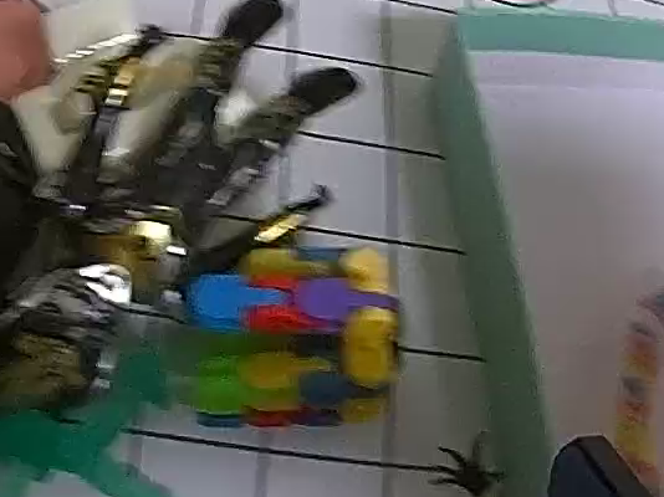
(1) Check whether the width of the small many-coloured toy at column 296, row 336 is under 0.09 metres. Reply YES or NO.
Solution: YES
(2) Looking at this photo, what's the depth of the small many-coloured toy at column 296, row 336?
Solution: Maybe 0.151 metres.
